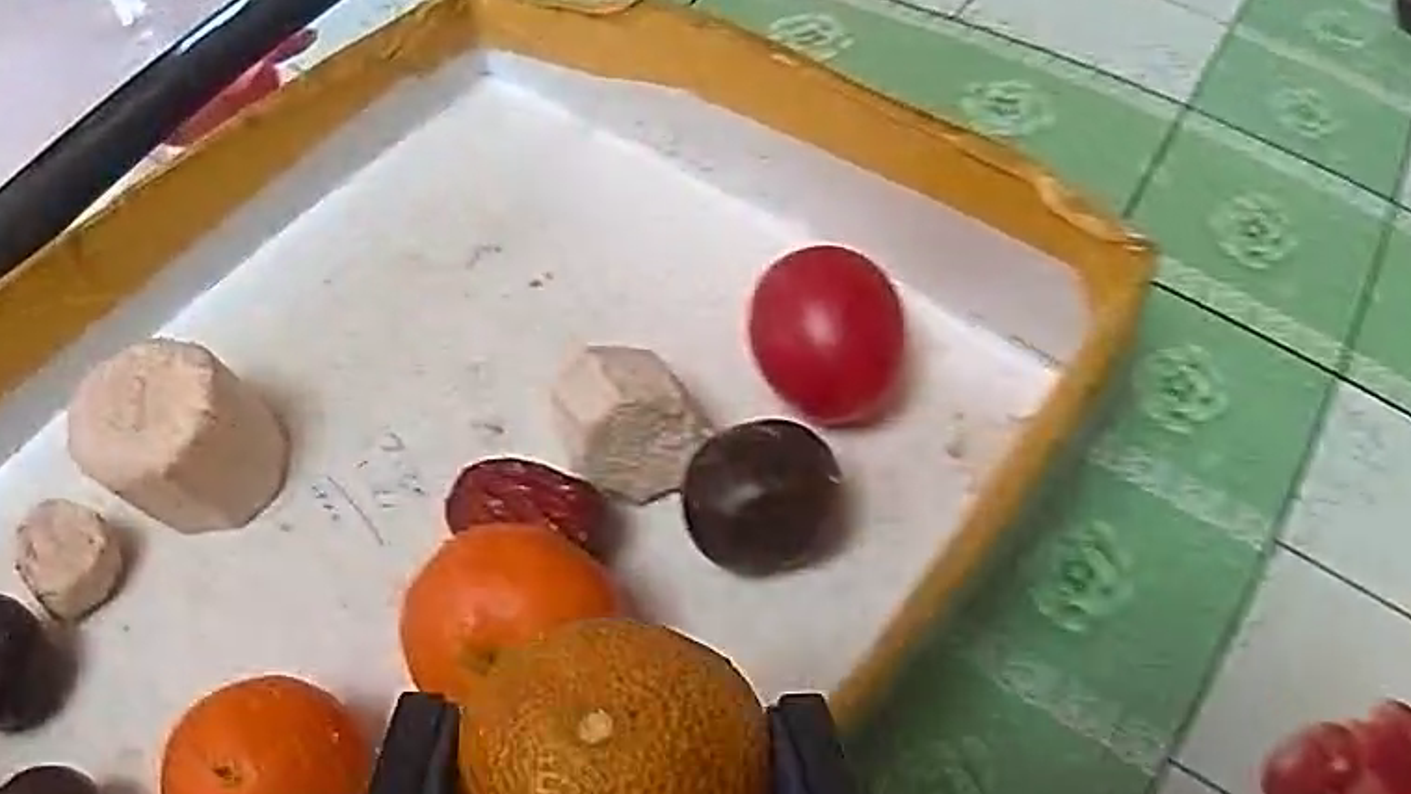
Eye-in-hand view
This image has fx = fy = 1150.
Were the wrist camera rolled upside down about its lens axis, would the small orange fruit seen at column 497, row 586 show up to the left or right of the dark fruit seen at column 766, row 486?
right
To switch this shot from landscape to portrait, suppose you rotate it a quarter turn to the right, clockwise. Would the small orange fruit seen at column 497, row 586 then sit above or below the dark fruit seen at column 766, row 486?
above
